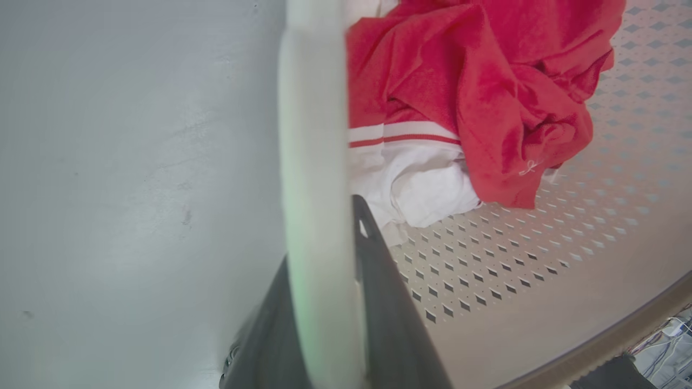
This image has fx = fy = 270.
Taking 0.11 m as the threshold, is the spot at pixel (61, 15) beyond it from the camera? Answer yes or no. Yes.
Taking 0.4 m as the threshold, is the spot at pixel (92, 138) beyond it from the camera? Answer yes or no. No.
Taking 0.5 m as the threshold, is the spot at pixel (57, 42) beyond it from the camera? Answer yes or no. No.
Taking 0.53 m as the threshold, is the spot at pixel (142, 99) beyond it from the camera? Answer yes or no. No.
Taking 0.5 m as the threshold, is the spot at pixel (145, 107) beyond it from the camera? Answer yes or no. No.
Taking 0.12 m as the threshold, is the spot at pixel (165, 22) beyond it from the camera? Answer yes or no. Yes.
